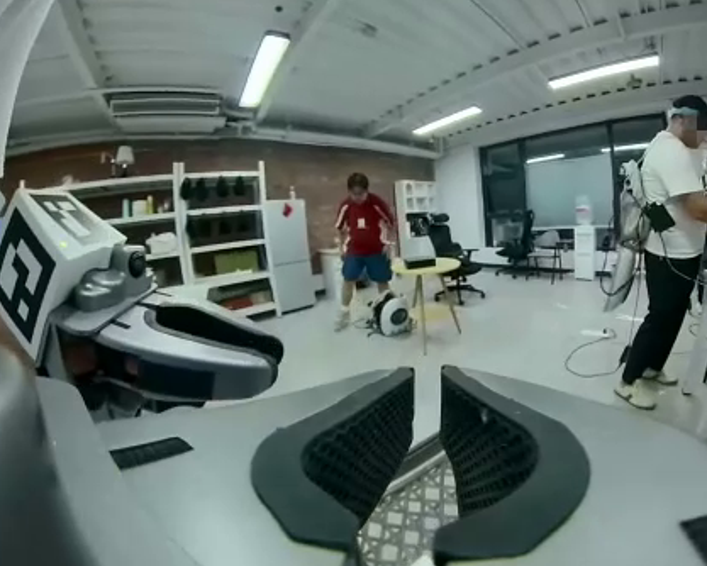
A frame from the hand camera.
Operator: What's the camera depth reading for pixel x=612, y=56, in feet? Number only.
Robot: 3.9
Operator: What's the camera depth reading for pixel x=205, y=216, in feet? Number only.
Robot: 9.9
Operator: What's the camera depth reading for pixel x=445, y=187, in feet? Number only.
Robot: 16.8
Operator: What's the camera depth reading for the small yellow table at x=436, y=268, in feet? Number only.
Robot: 6.5
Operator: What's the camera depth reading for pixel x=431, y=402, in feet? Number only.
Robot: 5.1
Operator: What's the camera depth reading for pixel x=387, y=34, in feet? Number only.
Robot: 5.8
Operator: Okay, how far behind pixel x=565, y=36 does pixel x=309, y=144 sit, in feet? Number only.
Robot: 9.1
